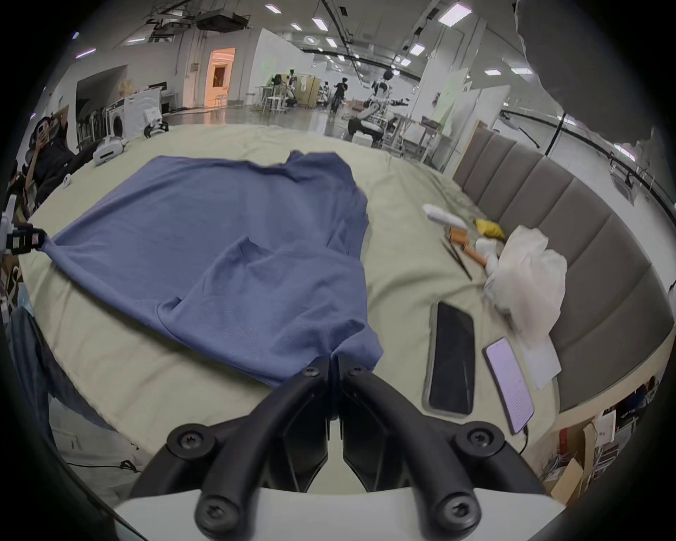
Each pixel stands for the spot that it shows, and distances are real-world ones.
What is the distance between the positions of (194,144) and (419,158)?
4.014m

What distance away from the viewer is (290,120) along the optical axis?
3515 mm

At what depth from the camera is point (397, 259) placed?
327mm

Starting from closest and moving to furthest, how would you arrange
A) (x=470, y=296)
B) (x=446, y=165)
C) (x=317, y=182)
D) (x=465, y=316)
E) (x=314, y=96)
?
1. (x=465, y=316)
2. (x=470, y=296)
3. (x=317, y=182)
4. (x=446, y=165)
5. (x=314, y=96)

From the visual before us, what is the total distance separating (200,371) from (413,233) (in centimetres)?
42.2

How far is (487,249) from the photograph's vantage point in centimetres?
41.7

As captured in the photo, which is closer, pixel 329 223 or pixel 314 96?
pixel 329 223

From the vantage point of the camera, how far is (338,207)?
0.365 metres

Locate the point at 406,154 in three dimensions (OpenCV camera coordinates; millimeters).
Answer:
(1352, -2317, 3405)

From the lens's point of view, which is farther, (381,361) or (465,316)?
(465,316)

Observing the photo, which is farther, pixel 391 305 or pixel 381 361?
pixel 391 305

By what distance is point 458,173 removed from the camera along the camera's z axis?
0.833 metres

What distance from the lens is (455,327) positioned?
0.255m

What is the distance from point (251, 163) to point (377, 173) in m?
0.391

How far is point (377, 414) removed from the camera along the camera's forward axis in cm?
6.0

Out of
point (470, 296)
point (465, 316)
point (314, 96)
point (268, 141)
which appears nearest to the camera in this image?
point (465, 316)

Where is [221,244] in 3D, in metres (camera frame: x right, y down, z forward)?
(-0.167, -0.037, 0.255)

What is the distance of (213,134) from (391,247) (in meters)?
0.871

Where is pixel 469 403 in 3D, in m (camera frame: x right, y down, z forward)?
(0.165, 0.166, 0.181)

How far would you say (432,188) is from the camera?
2.110 ft

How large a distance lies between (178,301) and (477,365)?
397 mm

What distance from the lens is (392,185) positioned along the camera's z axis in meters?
0.551

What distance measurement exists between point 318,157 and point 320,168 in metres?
0.028
